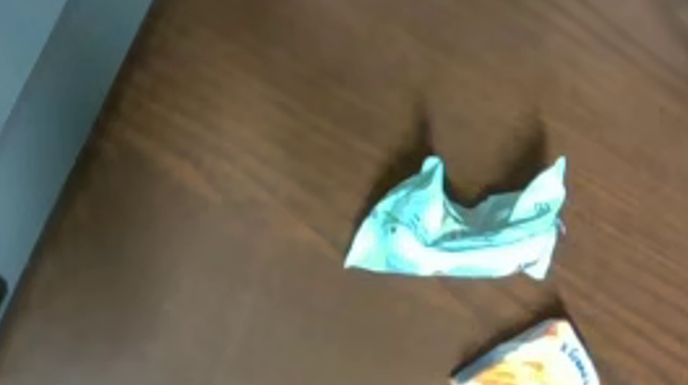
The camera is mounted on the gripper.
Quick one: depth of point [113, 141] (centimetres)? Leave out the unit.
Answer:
46.4
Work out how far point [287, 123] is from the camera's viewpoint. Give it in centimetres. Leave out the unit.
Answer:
48.9
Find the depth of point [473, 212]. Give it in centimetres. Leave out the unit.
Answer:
49.4
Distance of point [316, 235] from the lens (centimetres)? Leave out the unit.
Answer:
48.1
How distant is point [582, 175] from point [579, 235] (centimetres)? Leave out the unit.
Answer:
3.8
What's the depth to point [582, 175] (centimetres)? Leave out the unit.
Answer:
52.6
